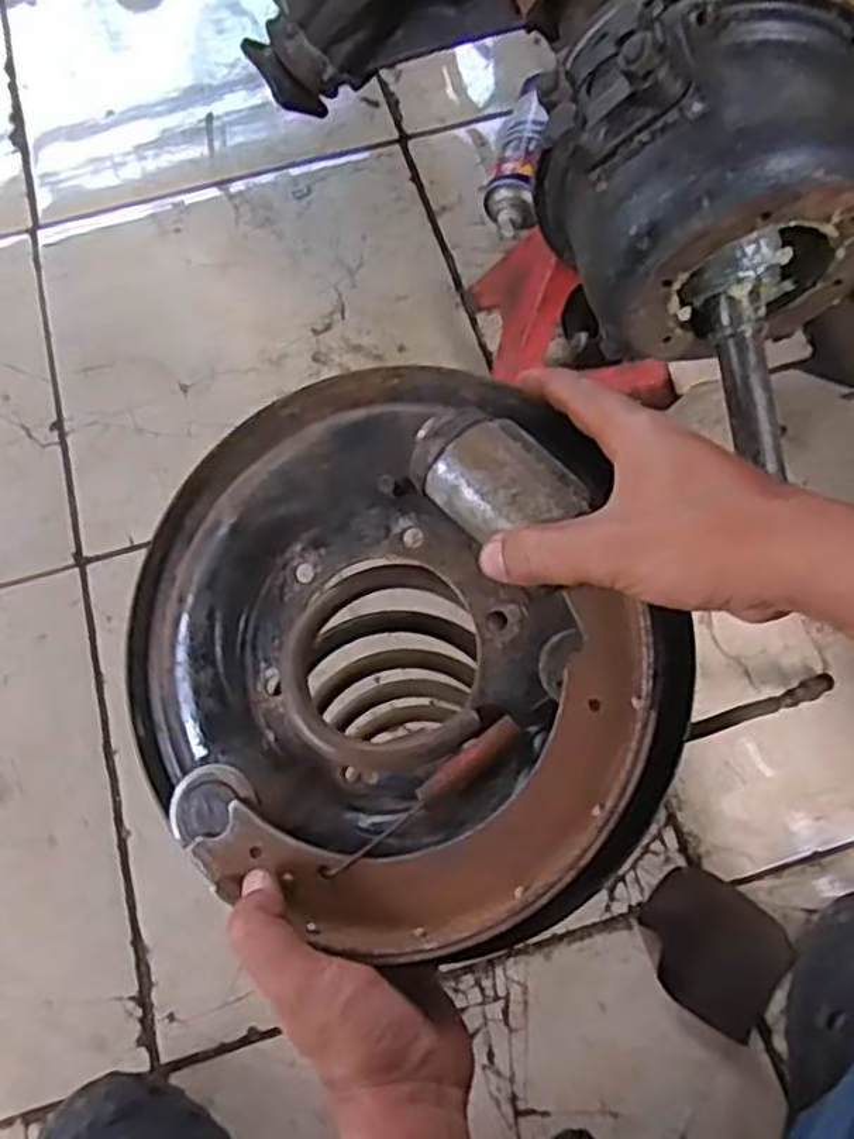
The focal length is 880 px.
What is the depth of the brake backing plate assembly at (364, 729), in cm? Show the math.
Opposite edges: (406, 368), (406, 961)
True size: about 27.2 cm
Size in pixels = 961 - 368 = 593 px
Distance from the camera = focal length * true size / size in pixels = 880 * 27.2 / 593 = 40.4 cm
